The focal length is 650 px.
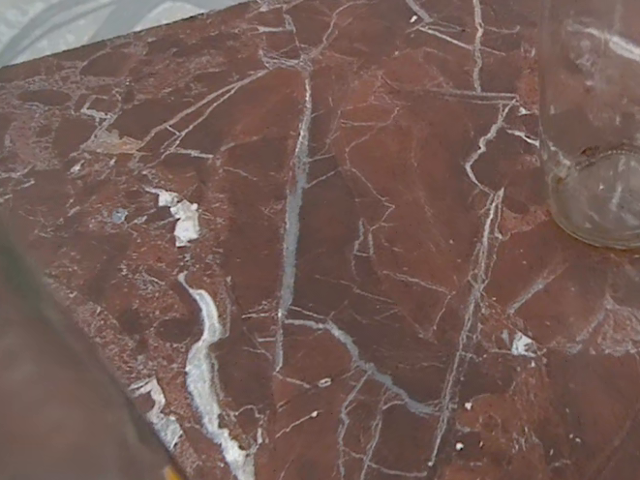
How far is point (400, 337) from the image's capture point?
0.277 metres

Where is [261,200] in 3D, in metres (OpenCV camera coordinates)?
(-0.026, -0.020, 0.360)

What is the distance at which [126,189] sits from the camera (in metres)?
0.393

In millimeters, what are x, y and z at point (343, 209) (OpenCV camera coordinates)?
(14, -15, 341)

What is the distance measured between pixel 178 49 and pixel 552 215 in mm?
303

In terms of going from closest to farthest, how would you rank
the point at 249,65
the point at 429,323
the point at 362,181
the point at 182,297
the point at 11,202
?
1. the point at 429,323
2. the point at 182,297
3. the point at 362,181
4. the point at 11,202
5. the point at 249,65

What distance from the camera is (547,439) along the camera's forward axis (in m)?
0.228

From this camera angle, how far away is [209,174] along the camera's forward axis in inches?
15.13

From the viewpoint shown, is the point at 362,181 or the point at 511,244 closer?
the point at 511,244

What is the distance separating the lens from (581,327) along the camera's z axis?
254 millimetres

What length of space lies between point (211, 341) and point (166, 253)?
62 mm

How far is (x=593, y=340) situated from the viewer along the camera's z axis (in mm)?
249

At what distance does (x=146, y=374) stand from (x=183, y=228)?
8.0cm

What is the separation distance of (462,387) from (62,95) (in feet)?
1.111

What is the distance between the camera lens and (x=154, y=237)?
0.358m

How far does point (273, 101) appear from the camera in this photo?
424mm

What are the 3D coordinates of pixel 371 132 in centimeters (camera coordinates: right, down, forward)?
(3.1, -5.8, 38.1)

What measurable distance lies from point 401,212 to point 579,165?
98 mm

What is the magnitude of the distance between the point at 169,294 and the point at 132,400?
0.050 metres

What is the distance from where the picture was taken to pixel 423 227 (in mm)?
318

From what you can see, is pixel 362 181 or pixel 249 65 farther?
pixel 249 65

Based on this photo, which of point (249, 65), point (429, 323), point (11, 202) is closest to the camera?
point (429, 323)

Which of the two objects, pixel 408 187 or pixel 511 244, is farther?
pixel 408 187
